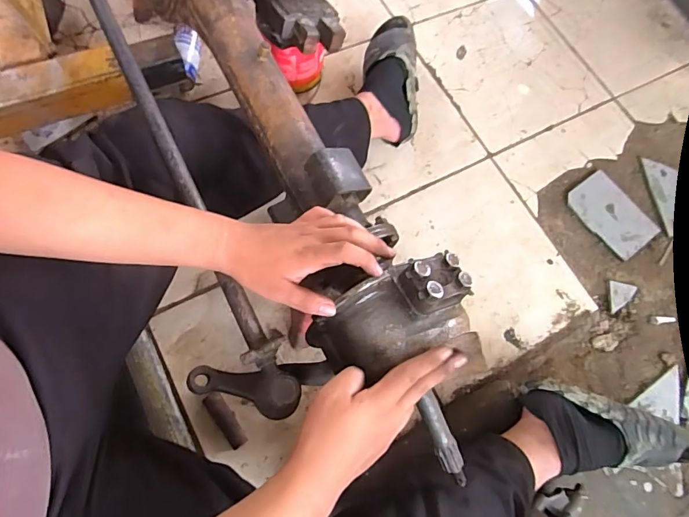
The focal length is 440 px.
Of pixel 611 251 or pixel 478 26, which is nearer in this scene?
pixel 611 251

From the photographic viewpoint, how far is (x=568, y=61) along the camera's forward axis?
1058 mm

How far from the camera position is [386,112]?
2.848 feet

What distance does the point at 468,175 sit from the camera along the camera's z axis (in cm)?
96.1

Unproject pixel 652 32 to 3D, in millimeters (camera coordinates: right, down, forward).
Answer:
(754, -553, 1087)

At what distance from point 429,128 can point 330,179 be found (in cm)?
53.7

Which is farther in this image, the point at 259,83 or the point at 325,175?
the point at 259,83

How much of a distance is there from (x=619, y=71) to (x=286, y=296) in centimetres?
104.8

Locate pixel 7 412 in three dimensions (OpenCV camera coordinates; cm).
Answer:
(-25.6, 11.7, 33.8)

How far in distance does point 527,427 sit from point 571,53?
2.889 feet

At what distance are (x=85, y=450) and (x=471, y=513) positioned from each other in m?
0.457

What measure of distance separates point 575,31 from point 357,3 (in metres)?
0.541

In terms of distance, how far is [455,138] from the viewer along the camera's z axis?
984 millimetres

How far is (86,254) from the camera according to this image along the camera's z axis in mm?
437

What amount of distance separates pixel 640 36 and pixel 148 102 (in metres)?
1.161

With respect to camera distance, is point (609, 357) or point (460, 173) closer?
point (609, 357)

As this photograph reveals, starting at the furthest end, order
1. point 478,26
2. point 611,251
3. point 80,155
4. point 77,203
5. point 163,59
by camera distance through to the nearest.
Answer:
point 478,26 → point 611,251 → point 163,59 → point 80,155 → point 77,203

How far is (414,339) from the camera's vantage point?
1.488 ft

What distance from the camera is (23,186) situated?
1.299ft

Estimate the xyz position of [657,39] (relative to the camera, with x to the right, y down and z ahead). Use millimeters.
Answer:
(766, -534, 1083)

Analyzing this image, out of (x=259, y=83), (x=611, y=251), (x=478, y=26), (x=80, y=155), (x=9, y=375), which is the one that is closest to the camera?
(x=9, y=375)

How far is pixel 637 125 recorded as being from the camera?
1.017 meters

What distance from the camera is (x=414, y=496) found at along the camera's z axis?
575 mm
